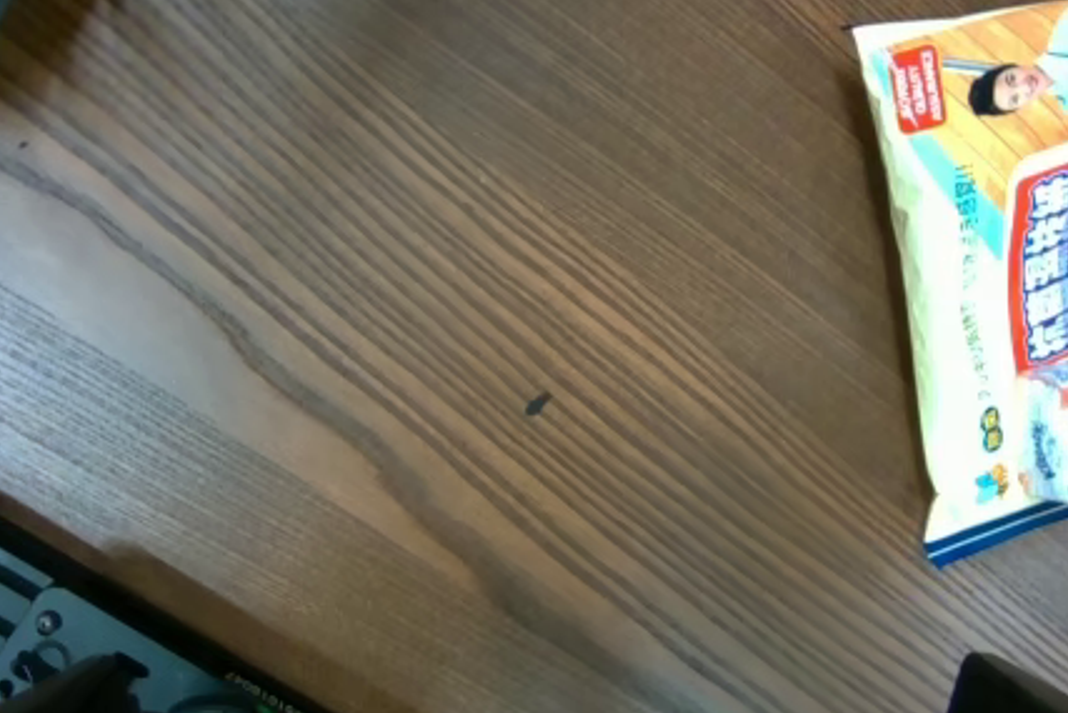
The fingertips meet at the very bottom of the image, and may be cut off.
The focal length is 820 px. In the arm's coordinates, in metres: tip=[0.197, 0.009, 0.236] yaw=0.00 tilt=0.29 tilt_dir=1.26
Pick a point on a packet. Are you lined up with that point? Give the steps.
Packet: at (1011, 93)
Spot straight below the gripper: (488, 383)
Offset right in the picture ≈ 0.185 m
Offset up in the picture ≈ 0.111 m
Picture right, in the arm's axes = (cos(yaw), sin(yaw)) = (cos(0.00), sin(0.00)) = (1.000, 0.000)
Picture up, in the arm's axes = (-sin(yaw), cos(yaw)) = (0.000, 1.000)
Move = offset right · picture right + offset up · picture up = 0.185 · (1.000, 0.000) + 0.111 · (0.000, 1.000) = (0.185, 0.111) m
Target = tip + move = (0.197, 0.009) + (0.185, 0.111) = (0.382, 0.120) m
Length of the move = √(0.185² + 0.111²) = 0.216 m
Lined up (within 0.02 m)? 0.216 ≥ 0.02, so no
